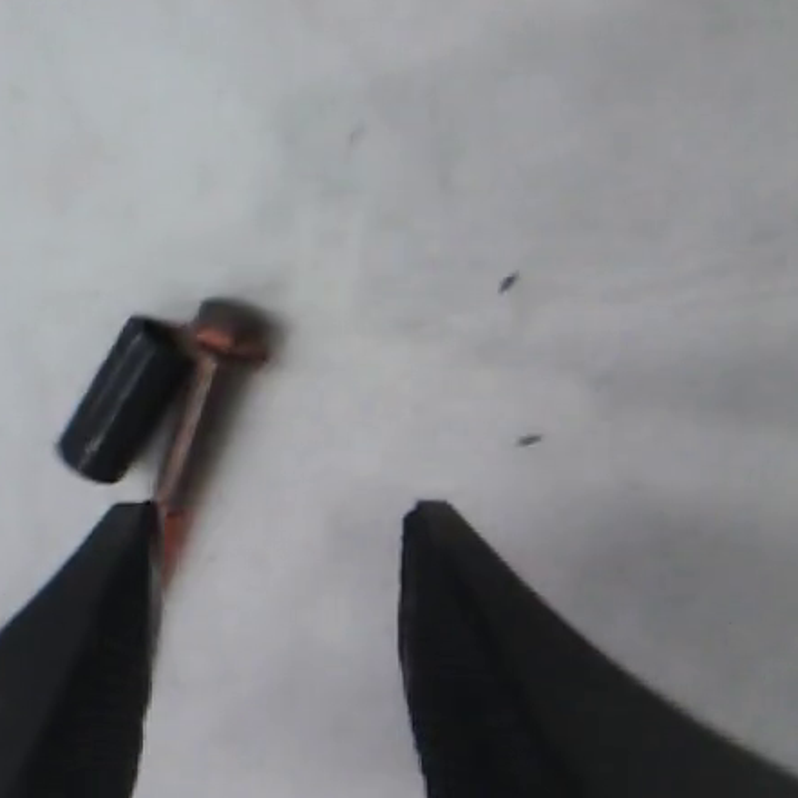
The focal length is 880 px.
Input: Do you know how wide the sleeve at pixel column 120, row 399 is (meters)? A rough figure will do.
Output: The sleeve at pixel column 120, row 399: about 0.02 m.
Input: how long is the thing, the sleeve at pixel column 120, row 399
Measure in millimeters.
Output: Roughly 40 mm.
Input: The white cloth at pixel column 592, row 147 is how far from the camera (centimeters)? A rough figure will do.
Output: About 17 cm from the camera.
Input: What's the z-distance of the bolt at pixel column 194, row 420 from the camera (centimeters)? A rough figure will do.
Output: That's 20 cm.
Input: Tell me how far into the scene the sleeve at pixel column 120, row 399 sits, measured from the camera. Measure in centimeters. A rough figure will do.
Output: The depth is 20 cm.
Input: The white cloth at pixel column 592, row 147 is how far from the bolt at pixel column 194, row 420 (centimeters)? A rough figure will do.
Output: They're about 10 cm apart.
